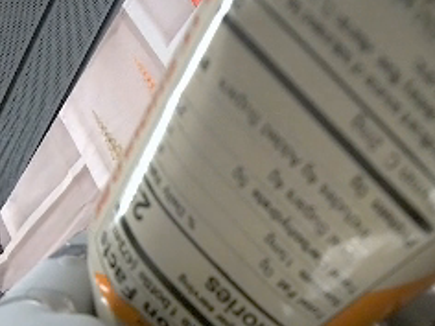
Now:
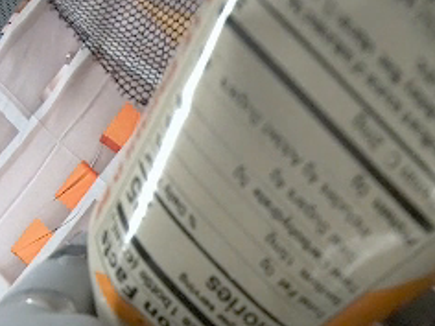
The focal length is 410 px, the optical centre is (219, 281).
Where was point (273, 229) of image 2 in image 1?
moved
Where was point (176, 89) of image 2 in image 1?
moved
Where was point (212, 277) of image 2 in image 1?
moved
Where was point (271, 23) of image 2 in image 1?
moved
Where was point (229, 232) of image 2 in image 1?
moved
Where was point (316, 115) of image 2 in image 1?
moved
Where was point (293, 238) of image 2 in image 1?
moved
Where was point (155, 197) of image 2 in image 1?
moved
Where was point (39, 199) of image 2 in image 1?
hidden
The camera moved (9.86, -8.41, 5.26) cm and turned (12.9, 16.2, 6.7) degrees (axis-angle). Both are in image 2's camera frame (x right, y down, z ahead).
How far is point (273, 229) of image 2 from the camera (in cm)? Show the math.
Match in image 1: it moved, so can't triangulate
Depth ≈ 6.1 cm
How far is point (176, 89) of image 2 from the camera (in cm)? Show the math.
Match in image 1: it moved, so can't triangulate
Depth ≈ 6.1 cm
